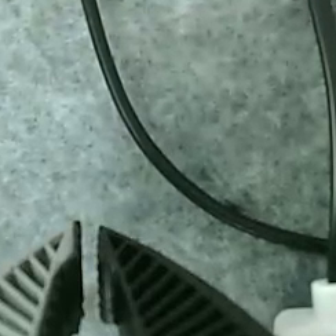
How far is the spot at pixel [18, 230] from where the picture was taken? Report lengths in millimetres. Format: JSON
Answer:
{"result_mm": 142}
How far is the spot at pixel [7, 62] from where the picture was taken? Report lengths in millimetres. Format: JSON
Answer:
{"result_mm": 143}
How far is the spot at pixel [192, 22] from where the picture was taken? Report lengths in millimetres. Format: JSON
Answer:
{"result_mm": 141}
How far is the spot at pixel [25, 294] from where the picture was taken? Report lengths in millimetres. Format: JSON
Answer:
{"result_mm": 105}
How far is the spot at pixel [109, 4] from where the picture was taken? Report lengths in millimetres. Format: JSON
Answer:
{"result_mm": 142}
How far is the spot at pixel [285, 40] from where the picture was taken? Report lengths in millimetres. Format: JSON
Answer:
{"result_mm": 140}
